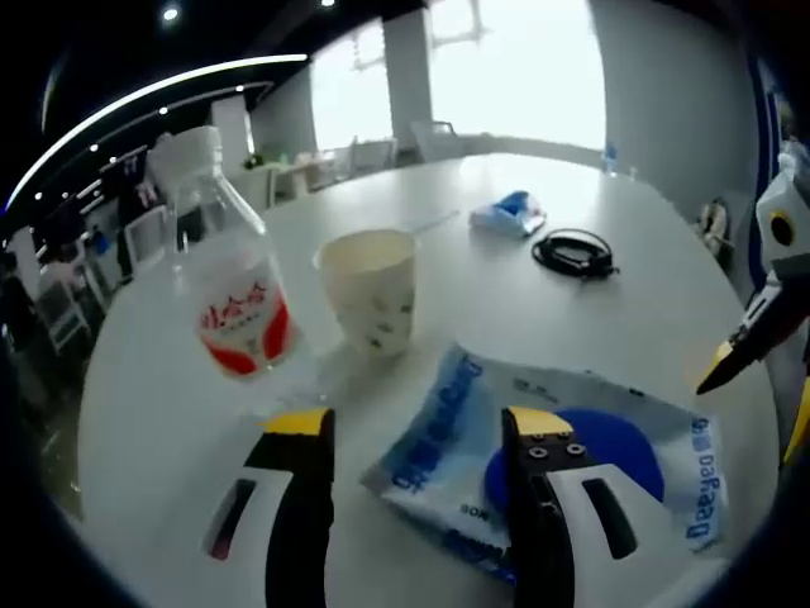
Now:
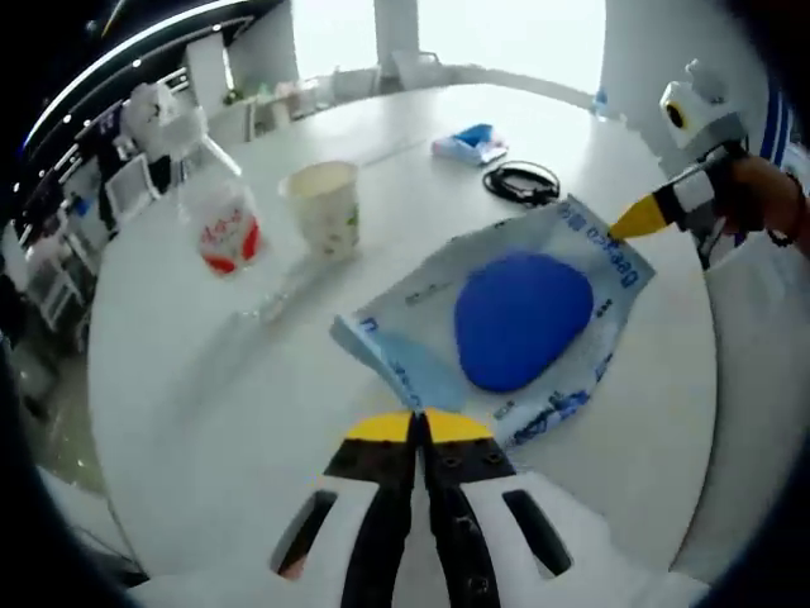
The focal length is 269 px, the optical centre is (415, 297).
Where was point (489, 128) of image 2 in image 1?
[525, 195]
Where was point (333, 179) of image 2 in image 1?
[383, 252]
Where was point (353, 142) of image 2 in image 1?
[383, 213]
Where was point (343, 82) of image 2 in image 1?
[361, 154]
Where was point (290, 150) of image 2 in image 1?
[315, 219]
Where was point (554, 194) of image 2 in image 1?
[609, 262]
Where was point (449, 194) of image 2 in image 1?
[502, 270]
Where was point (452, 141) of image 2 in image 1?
[492, 210]
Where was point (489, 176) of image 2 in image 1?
[537, 247]
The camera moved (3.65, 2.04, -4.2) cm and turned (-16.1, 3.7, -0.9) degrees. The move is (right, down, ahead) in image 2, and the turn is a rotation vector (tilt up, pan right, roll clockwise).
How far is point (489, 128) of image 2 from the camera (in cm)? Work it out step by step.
Same point in image 1: (525, 195)
Lens distortion: too large to triangulate
Depth by eye ≈ 42.3 cm
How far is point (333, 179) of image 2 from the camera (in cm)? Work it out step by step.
Same point in image 1: (383, 252)
Lens distortion: too large to triangulate
Depth by eye ≈ 21.9 cm
